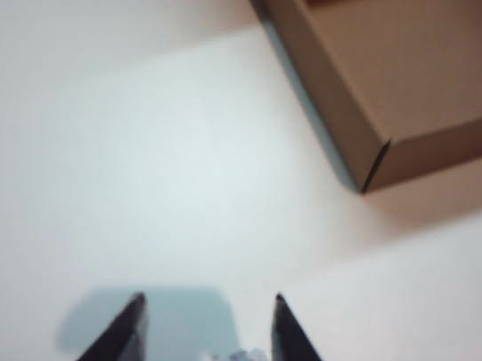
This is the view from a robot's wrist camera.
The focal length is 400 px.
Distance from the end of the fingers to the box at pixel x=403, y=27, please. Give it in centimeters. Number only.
28.6
